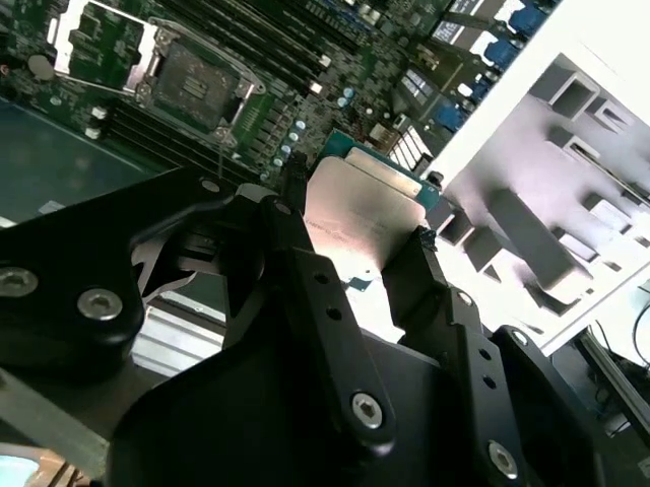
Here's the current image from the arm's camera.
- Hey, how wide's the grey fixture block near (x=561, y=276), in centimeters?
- Around 3.0 cm, I'd say.
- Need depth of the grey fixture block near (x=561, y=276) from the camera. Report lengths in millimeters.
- 294 mm.
